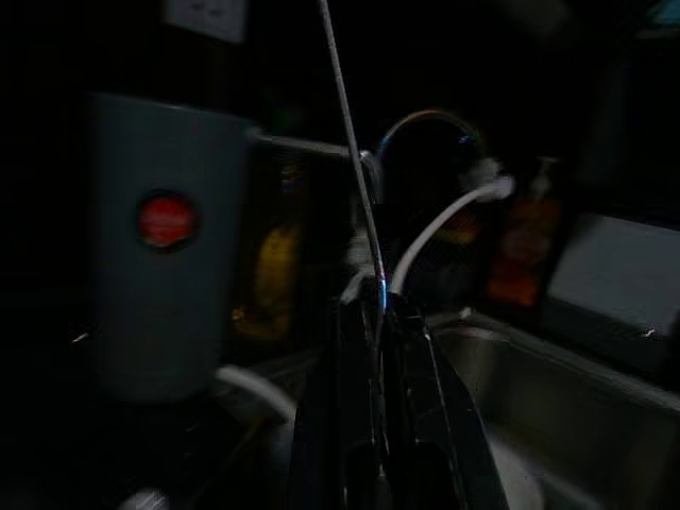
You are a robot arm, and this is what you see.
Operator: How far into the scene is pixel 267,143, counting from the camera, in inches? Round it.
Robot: 13 in from the camera.
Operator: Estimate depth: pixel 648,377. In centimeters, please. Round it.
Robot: 62 cm or so.
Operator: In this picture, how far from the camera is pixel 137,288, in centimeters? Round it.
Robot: That's 32 cm.
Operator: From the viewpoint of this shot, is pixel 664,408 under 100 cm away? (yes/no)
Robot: yes
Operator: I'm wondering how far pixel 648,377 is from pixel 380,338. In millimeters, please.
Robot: Approximately 702 mm.
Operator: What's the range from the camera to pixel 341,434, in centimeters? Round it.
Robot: The depth is 7 cm.
